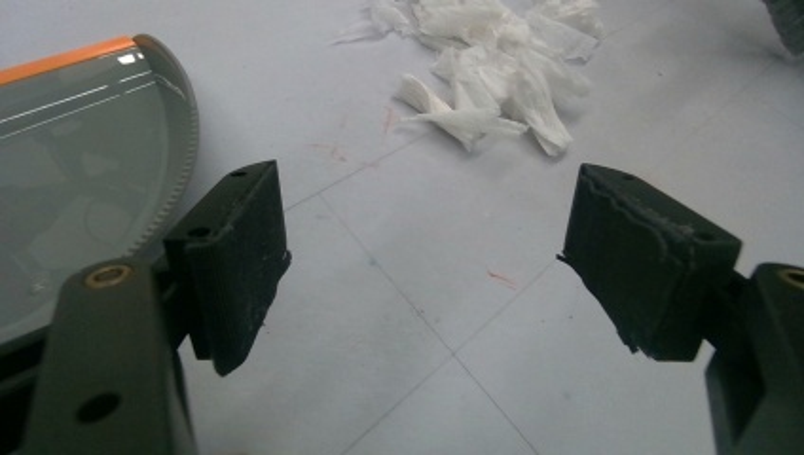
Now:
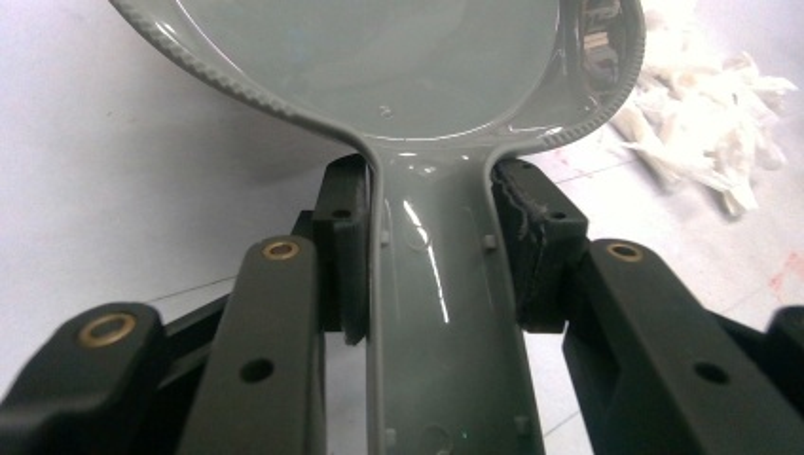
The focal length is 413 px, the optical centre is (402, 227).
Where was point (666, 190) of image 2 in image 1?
[471, 152]
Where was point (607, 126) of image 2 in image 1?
[396, 104]
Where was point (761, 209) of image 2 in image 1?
[590, 138]
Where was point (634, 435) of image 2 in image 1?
on the gripper
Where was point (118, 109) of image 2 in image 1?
out of view
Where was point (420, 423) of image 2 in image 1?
out of view
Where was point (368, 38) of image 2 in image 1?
out of view
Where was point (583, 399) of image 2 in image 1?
on the gripper
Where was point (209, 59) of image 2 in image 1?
out of view
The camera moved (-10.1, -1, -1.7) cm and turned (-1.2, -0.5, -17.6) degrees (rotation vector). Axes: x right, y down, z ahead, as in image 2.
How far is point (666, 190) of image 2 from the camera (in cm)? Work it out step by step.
Match in image 1: (471, 152)
Lens distortion: small
Corrected for the turn = (471, 152) rotated by (1.2, 0.5, 17.6) degrees = (496, 168)
Disparity in x = 496 - 666 = -170 px
Pixels from centre = 496 - 402 = 94 px
Depth = (focal length * move right - pixels from centre * move ahead) / disparity = (413 * (-10.1) - 94 * (-1.7)) / (-170) = (-4171.3 - (-159.8)) / (-170) = -4011.5 / (-170) = 23.6 cm
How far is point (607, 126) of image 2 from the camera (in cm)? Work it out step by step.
Match in image 1: (396, 104)
Lens distortion: small
Corrected for the turn = (396, 104) rotated by (1.2, 0.5, 17.6) degrees = (439, 99)
Disparity in x = 439 - 607 = -168 px
Pixels from centre = 439 - 402 = 37 px
Depth = (focal length * move right - pixels from centre * move ahead) / disparity = (413 * (-10.1) - 37 * (-1.7)) / (-168) = (-4171.3 - (-62.9)) / (-168) = -4108.4 / (-168) = 24.5 cm
